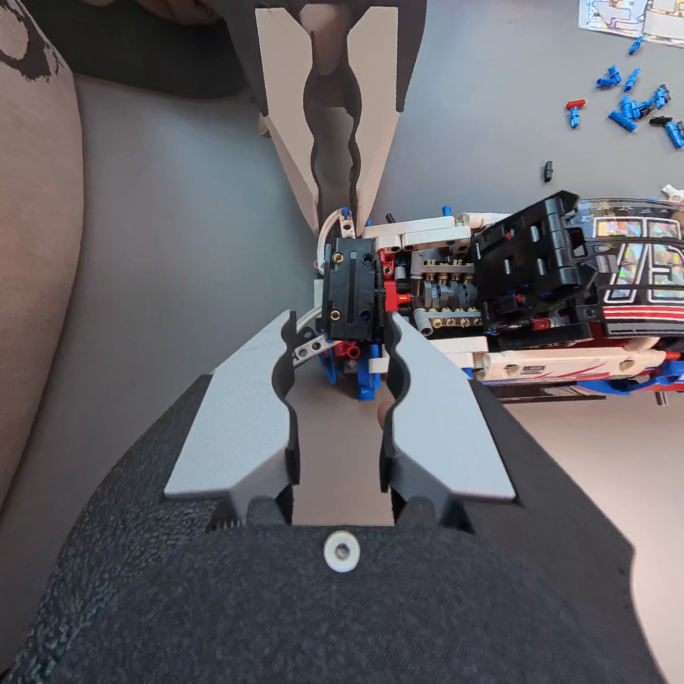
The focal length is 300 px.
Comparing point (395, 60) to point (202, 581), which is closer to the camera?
point (202, 581)

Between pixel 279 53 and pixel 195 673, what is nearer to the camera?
pixel 195 673

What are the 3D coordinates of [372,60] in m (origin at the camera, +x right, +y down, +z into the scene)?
(0.015, -0.138, 0.146)

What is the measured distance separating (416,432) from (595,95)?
361mm

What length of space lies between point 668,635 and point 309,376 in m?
0.254

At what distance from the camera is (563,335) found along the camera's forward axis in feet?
0.460

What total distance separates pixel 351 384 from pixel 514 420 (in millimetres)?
122

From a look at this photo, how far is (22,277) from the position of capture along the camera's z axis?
16.6 cm

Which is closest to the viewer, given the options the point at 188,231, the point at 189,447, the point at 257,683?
the point at 257,683

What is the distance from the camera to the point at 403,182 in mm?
229

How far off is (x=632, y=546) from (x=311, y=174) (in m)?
0.284

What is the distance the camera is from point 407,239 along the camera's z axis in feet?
0.576

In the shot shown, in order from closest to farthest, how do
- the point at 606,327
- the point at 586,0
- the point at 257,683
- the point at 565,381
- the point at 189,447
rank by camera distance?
the point at 257,683 → the point at 189,447 → the point at 606,327 → the point at 565,381 → the point at 586,0

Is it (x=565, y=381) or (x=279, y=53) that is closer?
(x=279, y=53)

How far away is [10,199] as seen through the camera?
0.535ft

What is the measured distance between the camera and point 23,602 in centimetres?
15.8

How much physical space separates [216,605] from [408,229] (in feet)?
0.588

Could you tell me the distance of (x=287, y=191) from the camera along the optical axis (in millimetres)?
222

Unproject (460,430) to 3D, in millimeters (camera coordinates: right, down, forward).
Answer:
(30, 22, 76)

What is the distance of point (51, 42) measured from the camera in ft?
0.731

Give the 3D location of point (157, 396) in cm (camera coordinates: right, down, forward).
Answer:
(-11.3, 3.3, 18.5)

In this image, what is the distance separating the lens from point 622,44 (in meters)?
0.273
